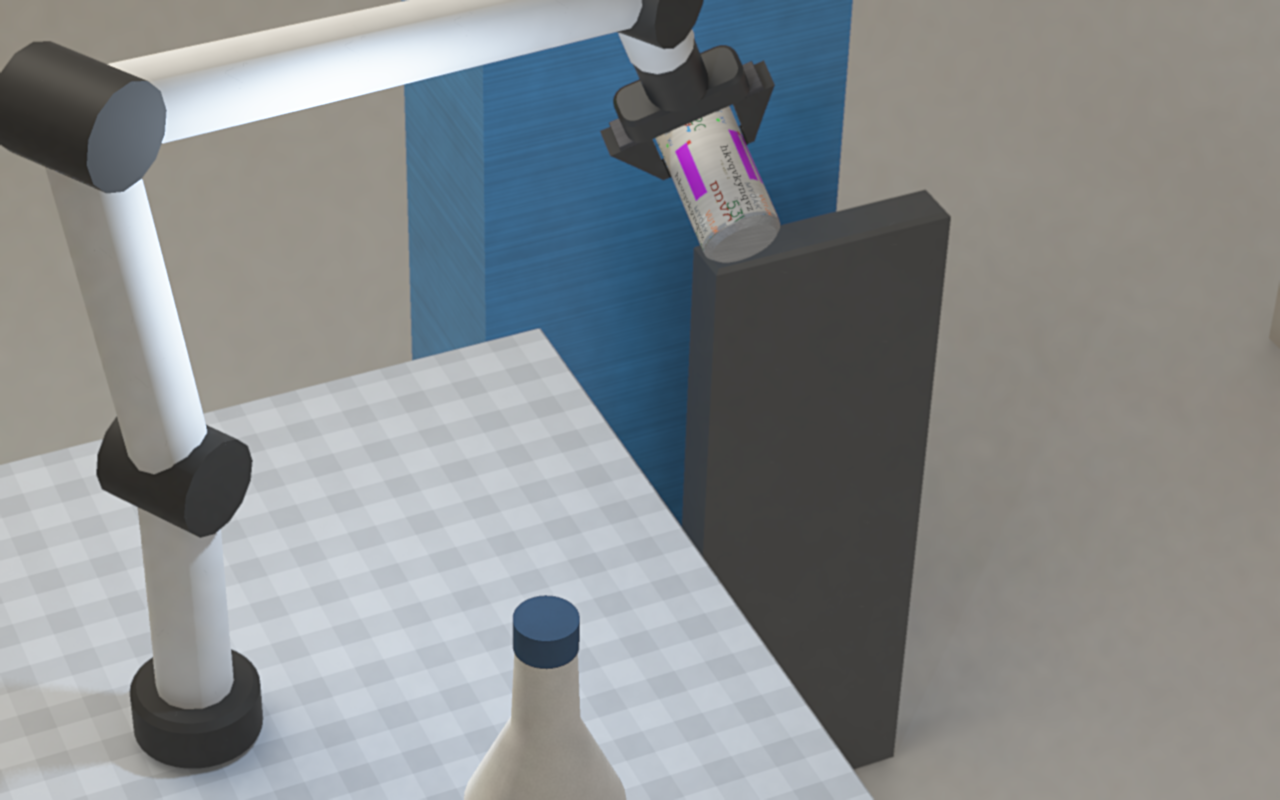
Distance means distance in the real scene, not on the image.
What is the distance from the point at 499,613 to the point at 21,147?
19.57 inches

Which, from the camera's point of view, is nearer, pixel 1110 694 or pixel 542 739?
pixel 542 739

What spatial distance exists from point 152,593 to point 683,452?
1238mm

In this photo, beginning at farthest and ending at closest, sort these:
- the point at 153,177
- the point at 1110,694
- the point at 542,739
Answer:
1. the point at 153,177
2. the point at 1110,694
3. the point at 542,739

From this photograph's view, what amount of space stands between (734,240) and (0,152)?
6.860 feet

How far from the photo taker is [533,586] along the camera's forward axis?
1.80m

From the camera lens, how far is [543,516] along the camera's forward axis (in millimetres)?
1853

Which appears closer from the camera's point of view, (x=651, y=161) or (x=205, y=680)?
(x=205, y=680)

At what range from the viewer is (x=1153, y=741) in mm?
3057

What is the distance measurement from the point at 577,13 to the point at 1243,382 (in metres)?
2.00

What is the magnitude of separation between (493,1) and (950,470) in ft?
6.01

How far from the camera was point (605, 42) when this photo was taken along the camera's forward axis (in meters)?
2.50

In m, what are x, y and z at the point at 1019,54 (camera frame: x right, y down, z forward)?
(0.514, -0.468, 4.088)

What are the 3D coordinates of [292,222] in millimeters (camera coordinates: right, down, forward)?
(-430, -220, 3738)

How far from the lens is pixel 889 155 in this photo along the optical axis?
3887mm

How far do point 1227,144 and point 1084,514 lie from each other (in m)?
0.80

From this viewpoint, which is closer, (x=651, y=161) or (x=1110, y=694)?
(x=651, y=161)

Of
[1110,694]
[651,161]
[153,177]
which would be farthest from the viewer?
[153,177]

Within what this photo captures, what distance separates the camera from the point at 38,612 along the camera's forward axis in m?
1.77

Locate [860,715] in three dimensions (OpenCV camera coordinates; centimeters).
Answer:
(21.7, 31.0, 296.4)

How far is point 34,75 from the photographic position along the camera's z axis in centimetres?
139.0

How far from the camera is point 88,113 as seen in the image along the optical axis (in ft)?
4.50

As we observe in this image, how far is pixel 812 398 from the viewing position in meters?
2.68
